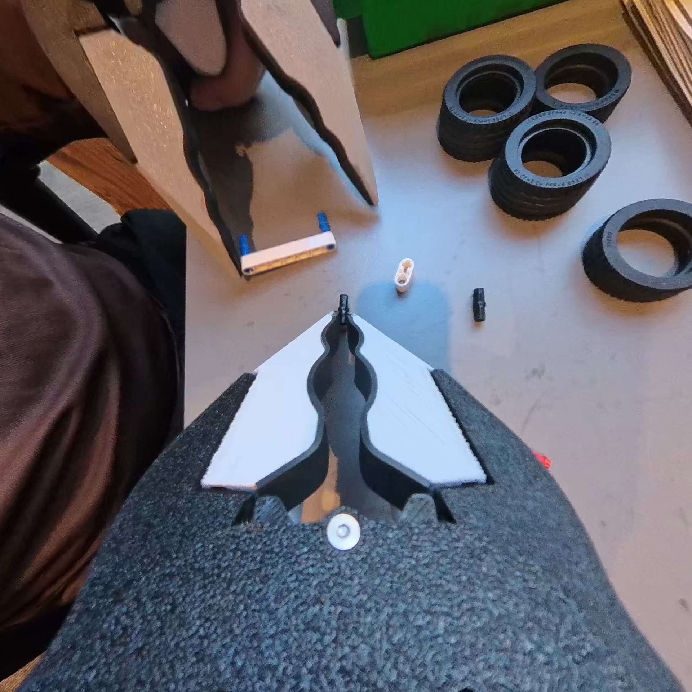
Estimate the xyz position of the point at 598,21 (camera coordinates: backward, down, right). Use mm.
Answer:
(-161, -180, 140)

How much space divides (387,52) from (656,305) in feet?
0.69

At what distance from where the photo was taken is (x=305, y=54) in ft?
0.40

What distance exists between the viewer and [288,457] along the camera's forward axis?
0.07 m

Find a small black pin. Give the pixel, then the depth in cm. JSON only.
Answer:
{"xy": [343, 301], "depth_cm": 15.0}

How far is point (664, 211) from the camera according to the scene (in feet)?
0.40

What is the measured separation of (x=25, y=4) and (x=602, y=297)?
0.25 meters

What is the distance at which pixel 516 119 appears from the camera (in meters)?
0.14

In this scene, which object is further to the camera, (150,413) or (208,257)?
(150,413)

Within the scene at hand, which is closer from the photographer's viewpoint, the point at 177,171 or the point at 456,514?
the point at 456,514

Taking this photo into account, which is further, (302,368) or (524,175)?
(524,175)

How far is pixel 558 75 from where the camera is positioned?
6.03 inches

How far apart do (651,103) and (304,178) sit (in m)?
0.18

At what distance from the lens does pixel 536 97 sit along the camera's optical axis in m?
0.14

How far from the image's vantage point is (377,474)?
0.236ft

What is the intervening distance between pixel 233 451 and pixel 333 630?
0.04 meters

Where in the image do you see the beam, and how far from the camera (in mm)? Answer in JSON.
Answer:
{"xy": [288, 255], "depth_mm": 165}

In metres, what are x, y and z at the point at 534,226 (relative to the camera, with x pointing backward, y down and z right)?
(-0.146, -0.060, 0.095)

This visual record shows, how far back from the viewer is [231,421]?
7.8 cm

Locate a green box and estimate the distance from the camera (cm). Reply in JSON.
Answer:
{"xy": [430, 22], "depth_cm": 17.2}
